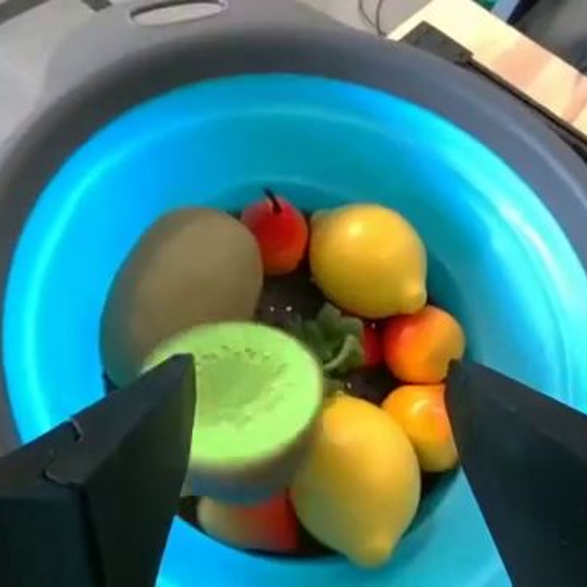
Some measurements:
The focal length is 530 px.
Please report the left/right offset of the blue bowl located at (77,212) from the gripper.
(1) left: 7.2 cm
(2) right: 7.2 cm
(1) left: 7.2 cm

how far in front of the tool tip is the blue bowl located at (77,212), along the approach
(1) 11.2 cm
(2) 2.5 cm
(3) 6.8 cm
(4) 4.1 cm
(3) 6.8 cm

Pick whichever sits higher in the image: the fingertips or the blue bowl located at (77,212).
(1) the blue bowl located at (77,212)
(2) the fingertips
(1) the blue bowl located at (77,212)

